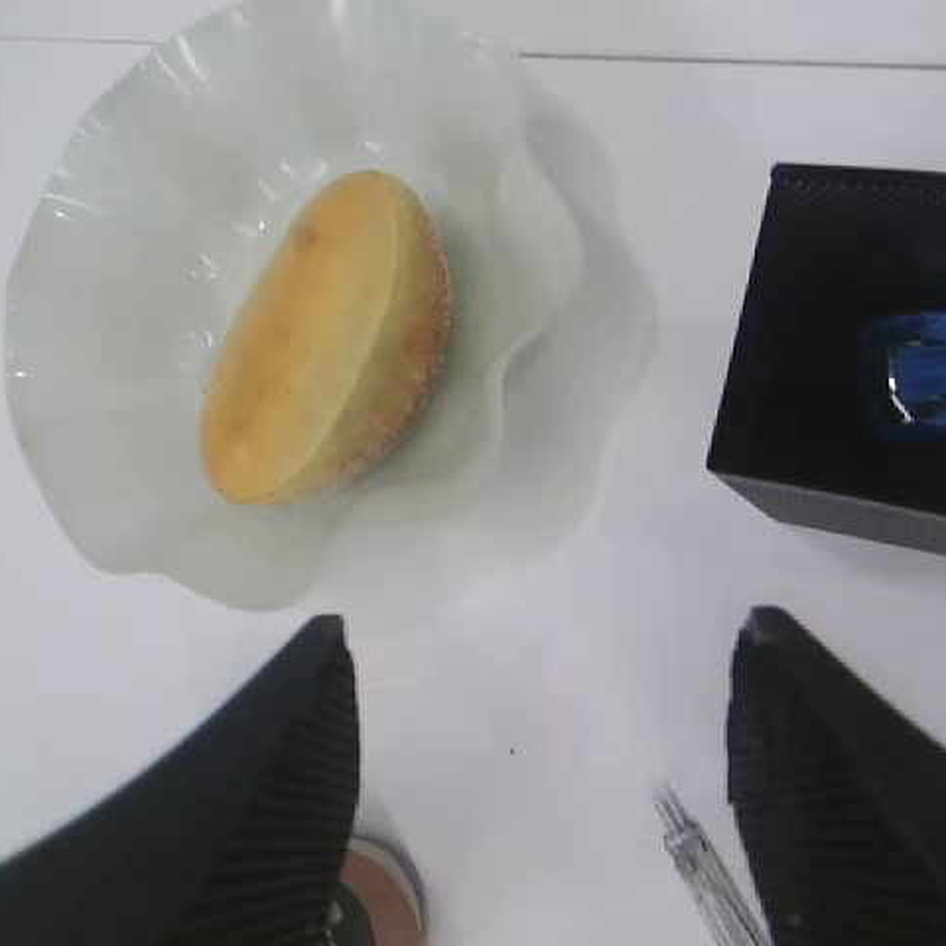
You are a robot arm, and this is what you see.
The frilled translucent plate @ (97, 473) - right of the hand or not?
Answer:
no
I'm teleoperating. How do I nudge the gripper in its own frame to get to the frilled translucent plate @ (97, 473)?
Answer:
left by 150mm / down by 80mm / forward by 209mm
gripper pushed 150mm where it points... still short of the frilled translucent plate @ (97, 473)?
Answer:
yes
